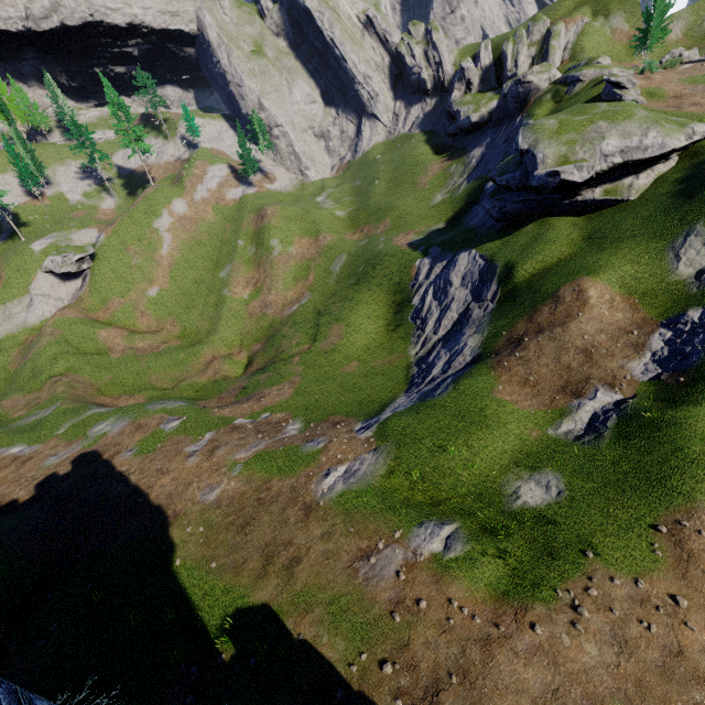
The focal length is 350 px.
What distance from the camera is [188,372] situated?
43750 millimetres

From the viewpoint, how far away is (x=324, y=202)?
213 ft

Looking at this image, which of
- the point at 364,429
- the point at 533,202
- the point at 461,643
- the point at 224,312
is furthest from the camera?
the point at 224,312

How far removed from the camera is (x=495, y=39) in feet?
199

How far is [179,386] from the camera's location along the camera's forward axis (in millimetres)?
41156

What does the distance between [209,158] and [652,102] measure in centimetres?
6883

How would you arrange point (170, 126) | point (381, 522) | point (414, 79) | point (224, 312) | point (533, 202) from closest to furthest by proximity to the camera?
1. point (381, 522)
2. point (533, 202)
3. point (224, 312)
4. point (414, 79)
5. point (170, 126)

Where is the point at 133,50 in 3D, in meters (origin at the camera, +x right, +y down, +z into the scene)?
(-43.11, -59.62, 69.50)

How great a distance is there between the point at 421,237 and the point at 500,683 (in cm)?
4329

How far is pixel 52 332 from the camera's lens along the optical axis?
1818 inches

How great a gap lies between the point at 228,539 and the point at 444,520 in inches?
446

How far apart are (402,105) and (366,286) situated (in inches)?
1823

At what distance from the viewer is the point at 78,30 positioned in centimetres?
6366

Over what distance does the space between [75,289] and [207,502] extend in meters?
51.5

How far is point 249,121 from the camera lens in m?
71.2

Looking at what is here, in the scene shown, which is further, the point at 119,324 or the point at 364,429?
the point at 119,324

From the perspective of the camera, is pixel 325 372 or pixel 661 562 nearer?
pixel 661 562

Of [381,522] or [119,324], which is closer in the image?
[381,522]

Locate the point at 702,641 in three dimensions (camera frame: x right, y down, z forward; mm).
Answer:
(10759, 8895, 10844)

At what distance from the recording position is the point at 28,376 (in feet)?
139

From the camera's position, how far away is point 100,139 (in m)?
73.1

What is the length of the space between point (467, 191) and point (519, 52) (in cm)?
2308

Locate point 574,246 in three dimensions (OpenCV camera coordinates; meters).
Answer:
(17.37, -8.32, 27.58)
